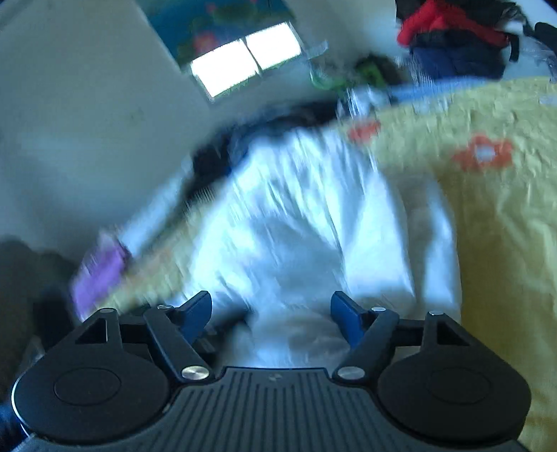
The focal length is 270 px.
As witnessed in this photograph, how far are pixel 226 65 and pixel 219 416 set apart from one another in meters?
2.430

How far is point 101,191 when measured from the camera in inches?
70.71

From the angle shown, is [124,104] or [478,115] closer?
[478,115]

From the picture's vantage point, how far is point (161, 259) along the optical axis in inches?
26.99

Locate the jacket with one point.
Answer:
(296, 223)

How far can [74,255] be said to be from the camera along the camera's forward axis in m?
1.788

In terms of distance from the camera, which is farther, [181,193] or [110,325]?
[181,193]

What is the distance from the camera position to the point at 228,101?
2.030 meters

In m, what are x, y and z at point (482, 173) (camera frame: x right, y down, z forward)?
(0.239, -0.064, 0.239)

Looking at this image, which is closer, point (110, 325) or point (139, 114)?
point (110, 325)

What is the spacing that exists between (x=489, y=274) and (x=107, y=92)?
7.927 feet

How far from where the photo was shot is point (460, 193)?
0.237 meters

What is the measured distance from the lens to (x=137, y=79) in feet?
5.561

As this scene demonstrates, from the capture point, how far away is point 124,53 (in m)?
1.574

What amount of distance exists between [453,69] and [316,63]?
1.198 m

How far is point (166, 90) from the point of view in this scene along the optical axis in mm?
1816

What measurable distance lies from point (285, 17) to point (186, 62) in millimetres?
1060

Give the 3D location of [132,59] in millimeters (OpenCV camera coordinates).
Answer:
(-1196, -1394, 1622)
